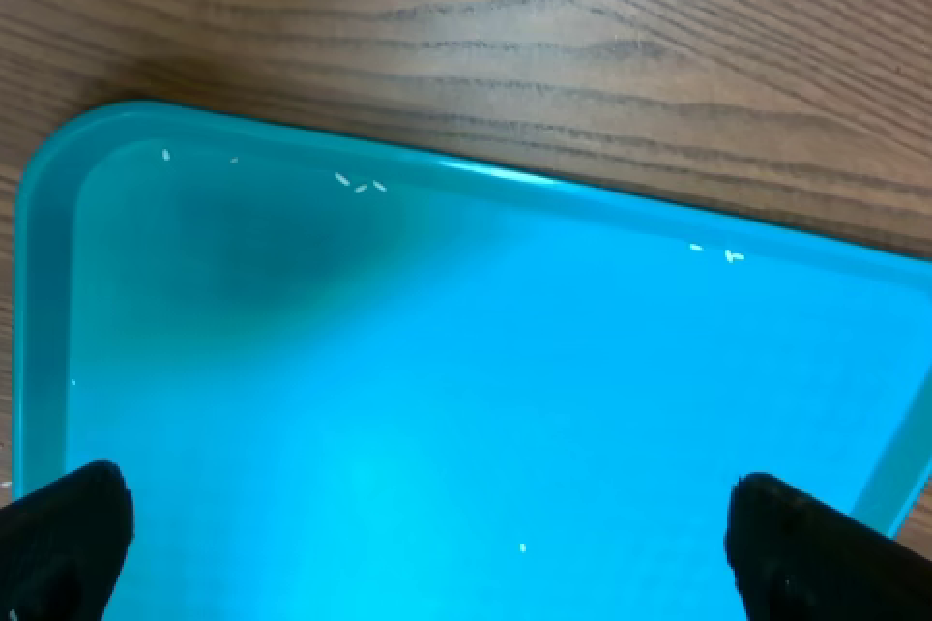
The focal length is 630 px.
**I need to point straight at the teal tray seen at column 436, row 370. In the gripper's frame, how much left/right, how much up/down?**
0.2 cm right, 8.4 cm down

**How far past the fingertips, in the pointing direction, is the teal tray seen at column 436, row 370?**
15.4 cm

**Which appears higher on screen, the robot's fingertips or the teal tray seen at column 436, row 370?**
the teal tray seen at column 436, row 370

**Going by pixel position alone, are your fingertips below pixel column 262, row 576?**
no

